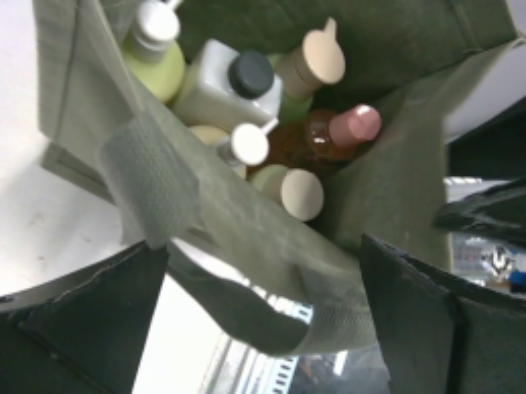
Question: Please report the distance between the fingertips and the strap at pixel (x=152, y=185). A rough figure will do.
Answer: 6 cm

